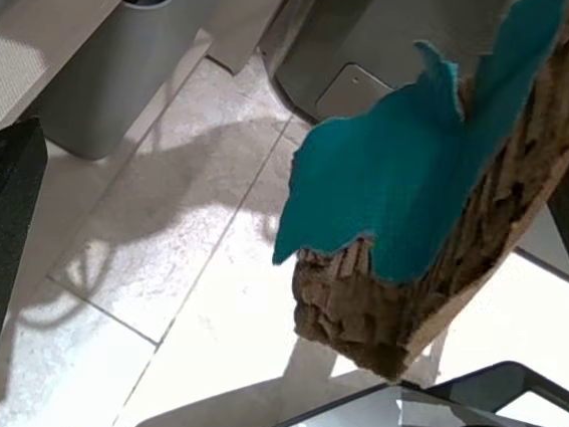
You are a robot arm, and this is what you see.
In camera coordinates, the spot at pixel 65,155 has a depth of 757mm.
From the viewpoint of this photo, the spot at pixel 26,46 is 305mm away.
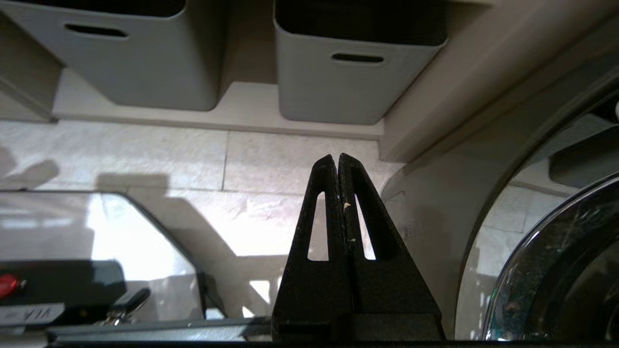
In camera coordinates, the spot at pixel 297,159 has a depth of 726mm.
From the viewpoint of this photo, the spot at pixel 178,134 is 716mm away.
